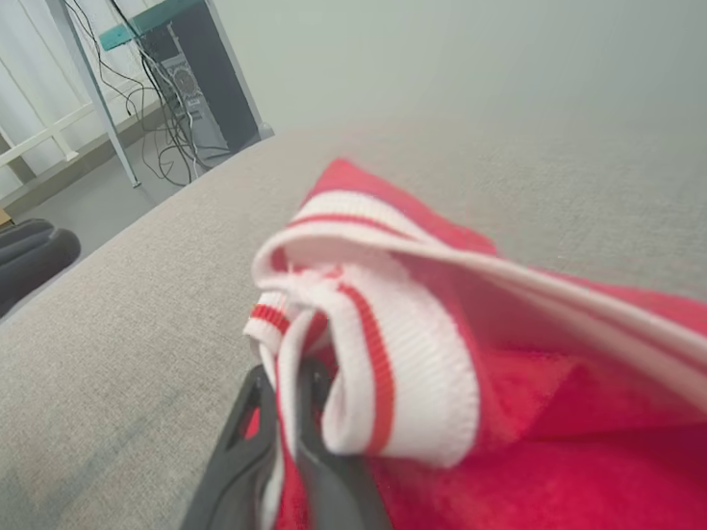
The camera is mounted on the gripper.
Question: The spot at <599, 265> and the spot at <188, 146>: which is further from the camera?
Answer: spot at <188, 146>

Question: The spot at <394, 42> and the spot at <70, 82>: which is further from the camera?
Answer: spot at <70, 82>

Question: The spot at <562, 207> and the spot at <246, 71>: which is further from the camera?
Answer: spot at <246, 71>

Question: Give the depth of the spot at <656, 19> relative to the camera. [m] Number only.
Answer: 0.548

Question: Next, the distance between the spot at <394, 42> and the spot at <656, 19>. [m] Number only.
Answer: 0.321

